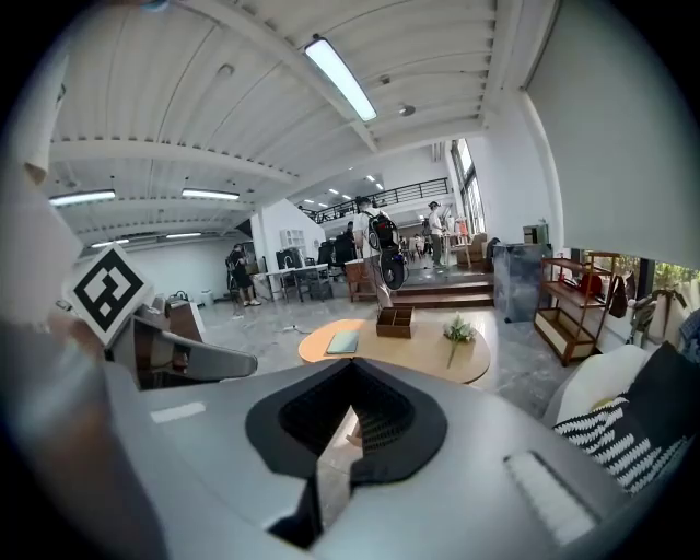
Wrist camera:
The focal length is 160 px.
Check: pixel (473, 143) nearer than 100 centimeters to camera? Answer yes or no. No
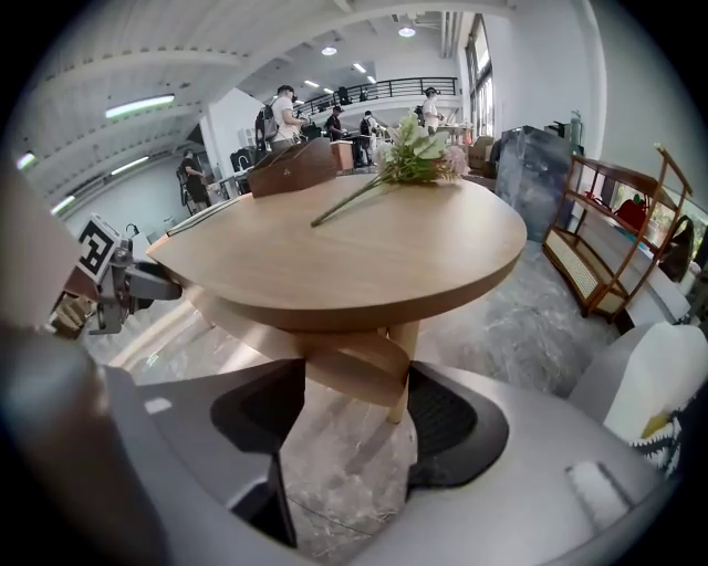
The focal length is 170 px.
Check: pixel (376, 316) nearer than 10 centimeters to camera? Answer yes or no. Yes
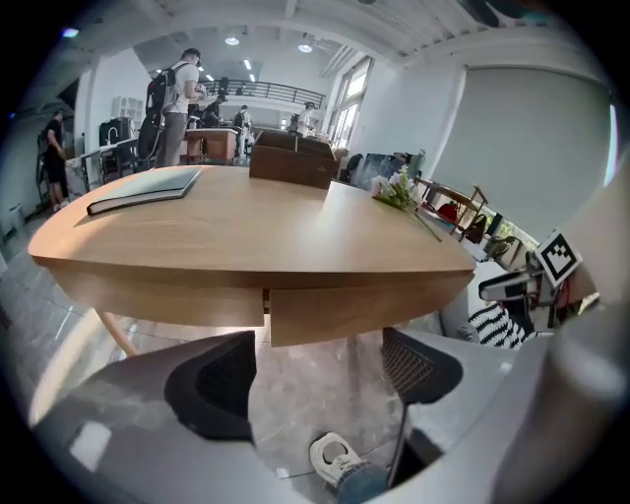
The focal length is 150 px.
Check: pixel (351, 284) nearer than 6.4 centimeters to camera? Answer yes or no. No
